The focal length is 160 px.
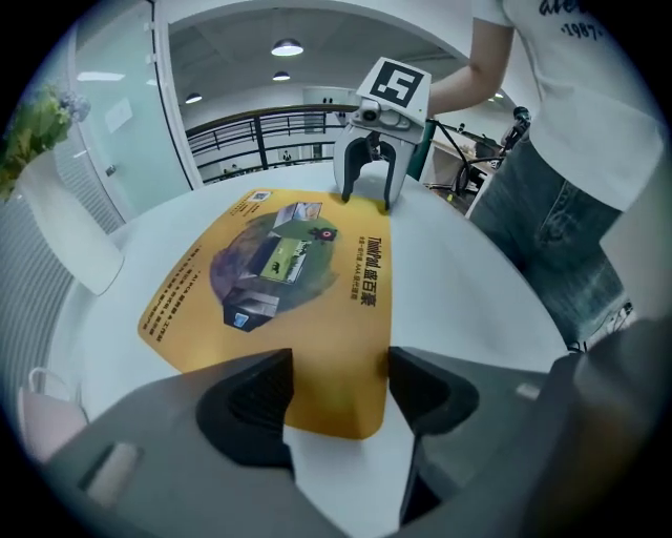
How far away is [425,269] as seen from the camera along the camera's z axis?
0.517ft

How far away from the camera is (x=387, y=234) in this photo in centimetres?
18.9

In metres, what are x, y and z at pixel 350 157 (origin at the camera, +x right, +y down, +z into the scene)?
(0.018, -0.163, 0.197)

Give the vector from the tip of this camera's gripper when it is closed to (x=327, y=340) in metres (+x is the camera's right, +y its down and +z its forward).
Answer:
(-0.016, -0.002, 0.001)

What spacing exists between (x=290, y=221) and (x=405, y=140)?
18.8 centimetres

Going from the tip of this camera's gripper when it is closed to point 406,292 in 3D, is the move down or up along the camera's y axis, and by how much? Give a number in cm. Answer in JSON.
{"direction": "up", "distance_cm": 3.4}

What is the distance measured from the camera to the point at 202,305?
119mm

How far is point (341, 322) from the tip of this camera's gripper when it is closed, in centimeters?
1.8

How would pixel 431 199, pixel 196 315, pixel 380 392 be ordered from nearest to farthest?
pixel 380 392, pixel 196 315, pixel 431 199

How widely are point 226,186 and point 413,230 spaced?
37.5cm

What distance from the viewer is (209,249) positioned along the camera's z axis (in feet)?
0.531

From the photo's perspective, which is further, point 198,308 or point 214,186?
point 214,186

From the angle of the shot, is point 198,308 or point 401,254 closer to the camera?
point 198,308

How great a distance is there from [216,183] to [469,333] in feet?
1.710

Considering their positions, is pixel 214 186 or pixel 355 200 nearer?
pixel 355 200

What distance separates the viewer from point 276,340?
10.8 cm

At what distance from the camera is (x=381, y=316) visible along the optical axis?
0.124 meters

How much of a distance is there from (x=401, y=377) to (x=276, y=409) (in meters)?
0.066

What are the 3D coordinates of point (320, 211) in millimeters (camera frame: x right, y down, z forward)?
(-24, -83, 212)

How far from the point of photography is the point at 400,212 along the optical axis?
224 millimetres

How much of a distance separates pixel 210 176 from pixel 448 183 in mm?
4521

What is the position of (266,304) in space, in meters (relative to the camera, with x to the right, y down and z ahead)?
(-0.060, 0.028, 0.125)

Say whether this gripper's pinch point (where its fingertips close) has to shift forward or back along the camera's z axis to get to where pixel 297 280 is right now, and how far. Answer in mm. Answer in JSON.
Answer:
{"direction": "forward", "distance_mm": 32}

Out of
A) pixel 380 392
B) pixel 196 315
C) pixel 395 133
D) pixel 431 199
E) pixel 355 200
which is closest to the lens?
pixel 380 392

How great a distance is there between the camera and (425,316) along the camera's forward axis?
0.125 meters

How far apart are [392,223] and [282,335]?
18.8 cm

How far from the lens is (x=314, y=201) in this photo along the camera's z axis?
23.1 cm
